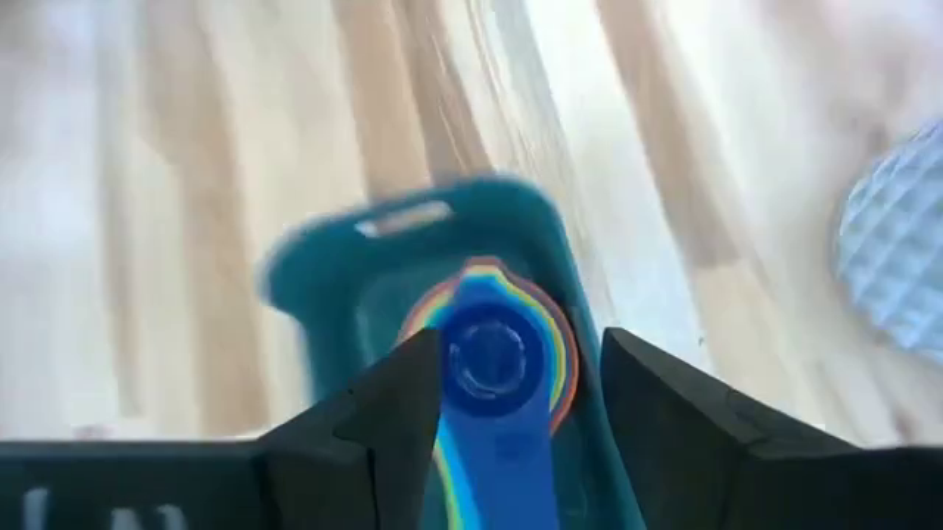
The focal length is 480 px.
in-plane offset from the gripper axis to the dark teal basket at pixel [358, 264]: Left by 3.1in and down by 1.4in.
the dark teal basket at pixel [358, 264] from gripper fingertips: 7.0in.
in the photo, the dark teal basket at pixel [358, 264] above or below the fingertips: Above.
